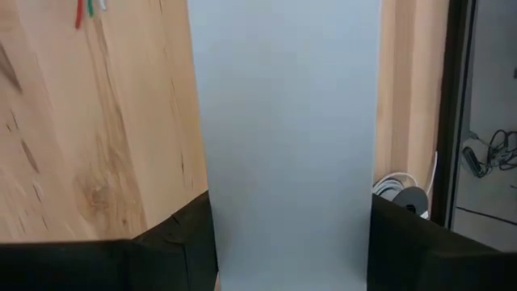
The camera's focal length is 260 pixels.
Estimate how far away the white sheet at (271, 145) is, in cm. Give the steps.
Real size ~ 4.6 cm
Edge pixels: (205, 145), (373, 145)
Size in pixels = 373 - 205 = 168 px
Distance = focal length * real size / size in pixels = 260 * 4.6 / 168 = 7.1 cm
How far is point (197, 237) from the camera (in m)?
0.07
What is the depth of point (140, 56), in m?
0.20
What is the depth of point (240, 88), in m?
0.07
